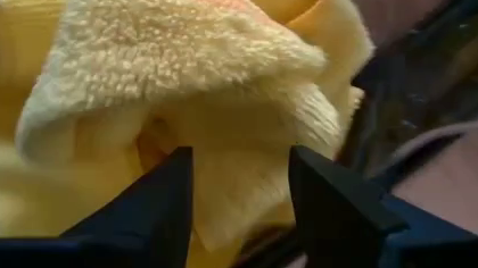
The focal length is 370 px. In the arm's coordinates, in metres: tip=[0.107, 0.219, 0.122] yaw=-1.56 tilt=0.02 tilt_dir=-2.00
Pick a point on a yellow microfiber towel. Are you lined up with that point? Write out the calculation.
Yellow microfiber towel: pixel (163, 39)
Where the gripper would land: (225, 52)
Error right in the picture ≈ -0.025 m
Error up in the picture ≈ 0.033 m
Picture right, in the arm's axes = (cos(yaw), sin(yaw)) = (cos(-1.56), sin(-1.56)) = (0.011, -1.000)
Picture up, in the arm's axes = (-sin(yaw), cos(yaw)) = (1.000, 0.011)
Move = error right * picture right + error up * picture up = -0.025 * (0.011, -1.000) + 0.033 * (1.000, 0.011) = (0.033, 0.025) m
New position = tip + move = (0.107, 0.219) + (0.033, 0.025) = (0.140, 0.244) m
Length of the move = sqrt(0.033^2 + 0.025^2) = 0.041 m
Lined up (within 0.02 m)? 0.041 >= 0.02, so no
